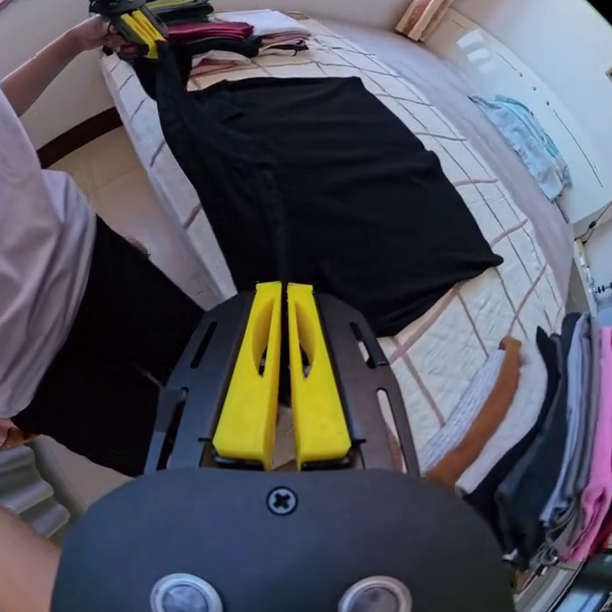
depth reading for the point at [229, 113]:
44.3 centimetres.
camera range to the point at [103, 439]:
27.2 centimetres.
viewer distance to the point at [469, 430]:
34.9 centimetres.
